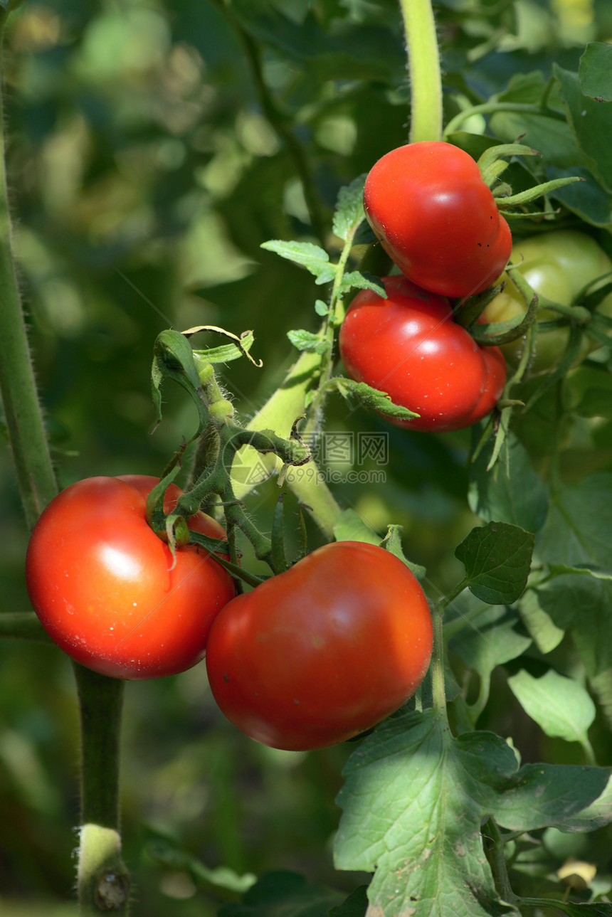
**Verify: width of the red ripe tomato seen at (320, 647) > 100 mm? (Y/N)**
N.

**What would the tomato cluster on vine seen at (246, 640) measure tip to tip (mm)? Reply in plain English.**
131 mm, roughly.

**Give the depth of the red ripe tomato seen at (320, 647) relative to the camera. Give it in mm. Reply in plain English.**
I'd say 373 mm.

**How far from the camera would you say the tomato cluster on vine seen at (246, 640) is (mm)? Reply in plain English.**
That's 379 mm.

